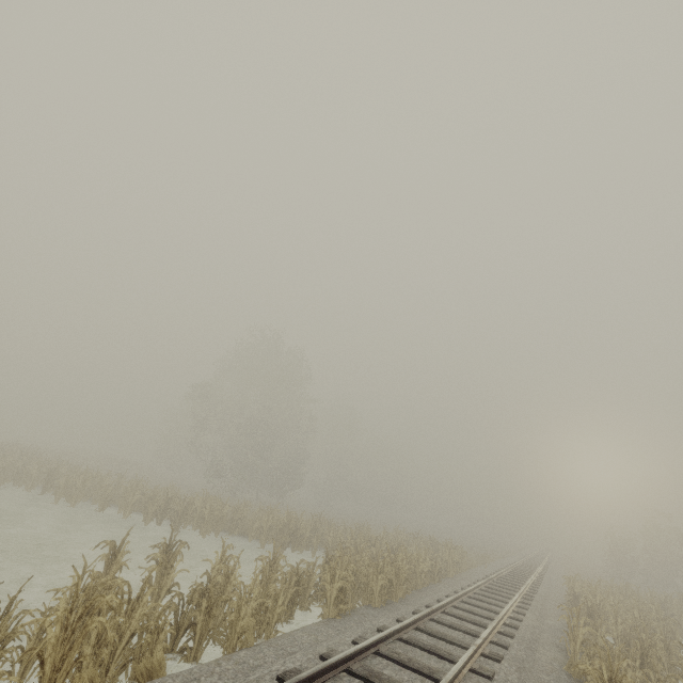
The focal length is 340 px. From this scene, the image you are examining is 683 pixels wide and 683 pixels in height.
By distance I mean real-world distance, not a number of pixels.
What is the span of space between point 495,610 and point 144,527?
645 inches

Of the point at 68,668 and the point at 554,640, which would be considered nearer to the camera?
the point at 68,668

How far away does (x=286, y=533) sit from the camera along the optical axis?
17.8m

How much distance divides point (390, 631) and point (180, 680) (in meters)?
4.43

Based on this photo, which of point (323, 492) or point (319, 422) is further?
point (319, 422)

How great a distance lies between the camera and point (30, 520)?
14.7m

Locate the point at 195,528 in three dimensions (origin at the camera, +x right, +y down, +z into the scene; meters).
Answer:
(-8.07, 10.38, 18.92)

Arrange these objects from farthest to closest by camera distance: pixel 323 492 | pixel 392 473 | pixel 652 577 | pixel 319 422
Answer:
pixel 392 473, pixel 319 422, pixel 323 492, pixel 652 577

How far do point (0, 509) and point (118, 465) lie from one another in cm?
3079

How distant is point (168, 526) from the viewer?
18688 millimetres

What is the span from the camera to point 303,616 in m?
10.3

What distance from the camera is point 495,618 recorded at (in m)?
10.2

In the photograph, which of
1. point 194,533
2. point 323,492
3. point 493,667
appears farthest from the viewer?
point 323,492

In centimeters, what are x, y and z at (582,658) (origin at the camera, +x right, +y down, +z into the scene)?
(667, 880, 946)

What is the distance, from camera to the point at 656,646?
982 cm

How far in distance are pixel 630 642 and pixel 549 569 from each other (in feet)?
77.3

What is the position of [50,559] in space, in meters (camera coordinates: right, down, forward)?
(-9.25, 6.94, 10.86)

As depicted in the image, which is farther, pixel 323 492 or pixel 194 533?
pixel 323 492

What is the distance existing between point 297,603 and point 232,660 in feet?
13.2

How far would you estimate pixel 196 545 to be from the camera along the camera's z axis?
16.0 meters

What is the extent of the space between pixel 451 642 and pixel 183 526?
15.6 m

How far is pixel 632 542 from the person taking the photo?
112 feet
